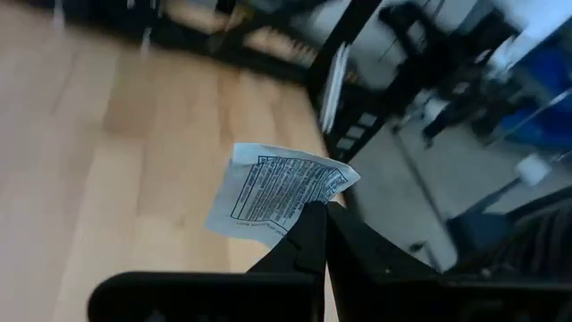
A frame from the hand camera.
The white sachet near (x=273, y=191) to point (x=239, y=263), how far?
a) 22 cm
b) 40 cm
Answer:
a
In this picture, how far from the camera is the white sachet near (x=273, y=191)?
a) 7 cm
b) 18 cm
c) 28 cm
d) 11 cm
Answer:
d
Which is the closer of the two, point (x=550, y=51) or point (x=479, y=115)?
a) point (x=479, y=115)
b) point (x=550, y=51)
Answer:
a
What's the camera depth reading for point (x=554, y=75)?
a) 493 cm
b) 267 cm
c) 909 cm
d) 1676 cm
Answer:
b
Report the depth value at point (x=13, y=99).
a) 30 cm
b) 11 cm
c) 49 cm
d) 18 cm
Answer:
a
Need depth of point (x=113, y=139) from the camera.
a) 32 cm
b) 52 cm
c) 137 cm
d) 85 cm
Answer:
a
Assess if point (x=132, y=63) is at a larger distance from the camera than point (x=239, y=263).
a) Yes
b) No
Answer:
a
